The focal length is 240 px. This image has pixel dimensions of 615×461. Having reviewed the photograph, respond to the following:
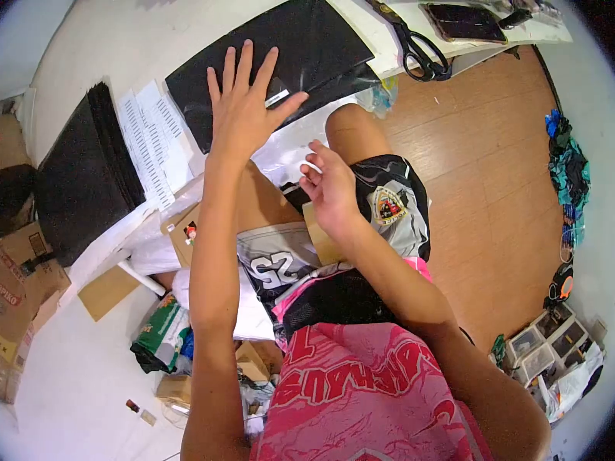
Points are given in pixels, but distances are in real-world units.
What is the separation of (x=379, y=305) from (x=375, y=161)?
230mm

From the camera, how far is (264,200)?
439 millimetres

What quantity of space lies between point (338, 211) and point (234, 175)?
0.445ft

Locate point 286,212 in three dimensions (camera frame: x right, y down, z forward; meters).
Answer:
(-0.042, -0.035, 0.463)

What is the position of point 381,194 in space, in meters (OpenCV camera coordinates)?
(0.125, -0.061, 0.379)

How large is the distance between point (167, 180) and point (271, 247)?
226 mm

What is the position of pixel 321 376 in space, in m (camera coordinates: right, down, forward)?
(0.019, 0.168, 0.235)

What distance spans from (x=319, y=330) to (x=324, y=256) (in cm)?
13.3

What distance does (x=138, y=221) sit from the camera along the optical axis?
0.376m

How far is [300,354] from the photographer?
0.271 m

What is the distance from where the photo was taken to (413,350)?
0.670 feet

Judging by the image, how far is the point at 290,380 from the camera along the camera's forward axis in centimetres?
23.1

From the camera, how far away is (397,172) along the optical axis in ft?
1.252

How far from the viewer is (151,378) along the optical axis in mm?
1020

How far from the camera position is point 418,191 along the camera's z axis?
41.6 cm

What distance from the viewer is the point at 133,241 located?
1.171m

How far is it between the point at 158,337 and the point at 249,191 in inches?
47.18
